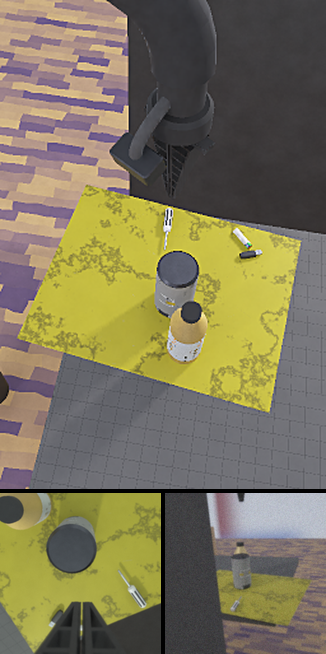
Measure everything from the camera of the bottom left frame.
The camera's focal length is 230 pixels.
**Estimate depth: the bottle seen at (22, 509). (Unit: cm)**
26.3 cm

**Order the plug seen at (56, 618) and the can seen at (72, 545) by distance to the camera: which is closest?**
The can

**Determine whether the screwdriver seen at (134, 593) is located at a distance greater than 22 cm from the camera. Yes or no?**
Yes

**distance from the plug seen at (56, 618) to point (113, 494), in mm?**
253 mm

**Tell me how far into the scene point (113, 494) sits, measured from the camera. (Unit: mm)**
389 mm

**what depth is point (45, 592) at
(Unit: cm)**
45.0 cm

